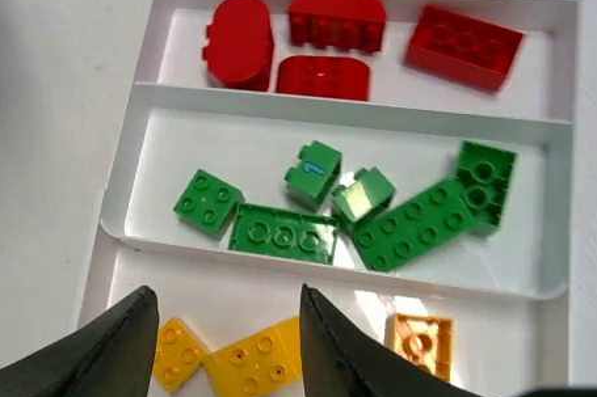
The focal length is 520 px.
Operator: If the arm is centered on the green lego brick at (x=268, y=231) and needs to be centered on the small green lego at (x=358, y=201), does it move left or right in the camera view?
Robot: right
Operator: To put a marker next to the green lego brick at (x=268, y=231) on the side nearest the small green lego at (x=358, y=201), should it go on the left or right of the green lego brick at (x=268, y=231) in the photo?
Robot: right
